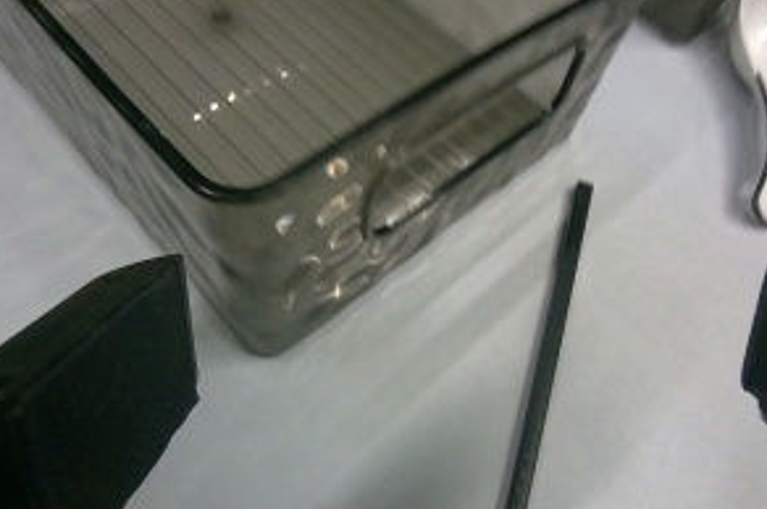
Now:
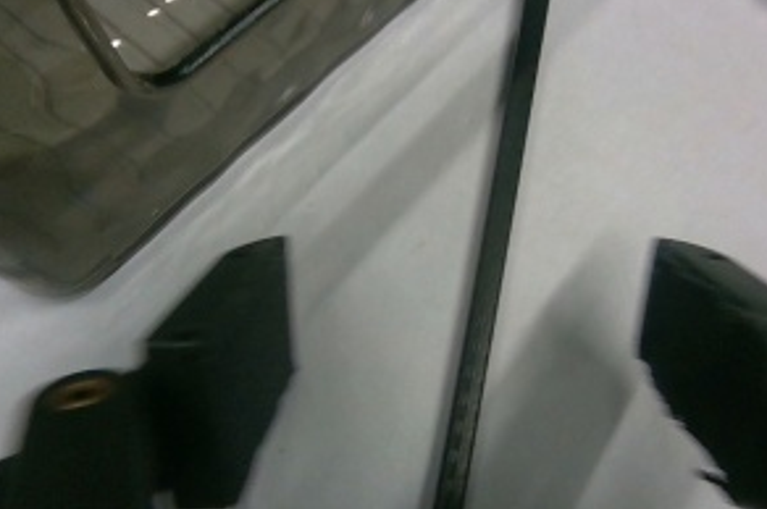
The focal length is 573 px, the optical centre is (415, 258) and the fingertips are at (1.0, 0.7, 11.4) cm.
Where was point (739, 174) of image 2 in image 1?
[711, 331]
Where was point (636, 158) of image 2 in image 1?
[643, 312]
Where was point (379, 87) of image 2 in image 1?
[476, 243]
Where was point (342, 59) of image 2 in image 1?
[454, 221]
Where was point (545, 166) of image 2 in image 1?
[583, 309]
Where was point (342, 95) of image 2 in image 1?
[452, 245]
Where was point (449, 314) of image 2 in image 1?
[516, 400]
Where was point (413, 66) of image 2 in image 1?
[499, 232]
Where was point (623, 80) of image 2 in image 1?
[636, 259]
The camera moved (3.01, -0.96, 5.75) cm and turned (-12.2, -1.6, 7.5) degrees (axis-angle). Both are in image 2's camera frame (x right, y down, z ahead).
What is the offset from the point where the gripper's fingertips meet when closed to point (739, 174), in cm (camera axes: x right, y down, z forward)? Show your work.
Same point in image 1: (711, 331)
Lens distortion: small
Without the rotation = (711, 331) rotated by (12.2, 1.6, -7.5) degrees = (732, 168)
Disparity in x = 732 − 739 = -7 px, too small to triangulate
Depth ≈ 12.8 cm
Right of the camera = (x − centre x) × depth ÷ focal length = (739 − 415) × 12.8 ÷ 573 = 7.2 cm
Down from the camera = (y − centre y) × depth ÷ focal length = (174 − 258) × 12.8 ÷ 573 = -1.9 cm
From the fingertips = (right, down, depth) − fingertips = (7.2, -1.9, 12.8) − (1.0, 0.7, 11.4) = (6.2, -2.6, 1.4) cm
Would the fingertips close on that exact spot? no
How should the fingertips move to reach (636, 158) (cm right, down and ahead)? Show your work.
Same point in image 1: (643, 312)
Lens distortion: small
Without the rotation = (643, 312) rotated by (12.2, 1.6, -7.5) degrees = (661, 158)
Disparity in x = 661 − 636 = 25 px
Pixels from centre = 661 − 415 = 246 px
Depth = (focal length × move right − pixels from centre × move ahead) ÷ disparity = (573 × 3.01 − 246 × 5.75) ÷ 25 = (1724.73 − 1414.5) ÷ 25 = 310.23 ÷ 25 = 12.4 cm
Right of the camera = (x − centre x) × depth ÷ focal length = (636 − 415) × 12.4 ÷ 573 = 4.8 cm
Down from the camera = (y − centre y) × depth ÷ focal length = (158 − 258) × 12.4 ÷ 573 = -2.2 cm
From the fingertips = (right, down, depth) − fingertips = (4.8, -2.2, 12.4) − (1.0, 0.7, 11.4) = (3.8, -2.9, 1.0) cm
Would the fingertips close on that exact spot? no
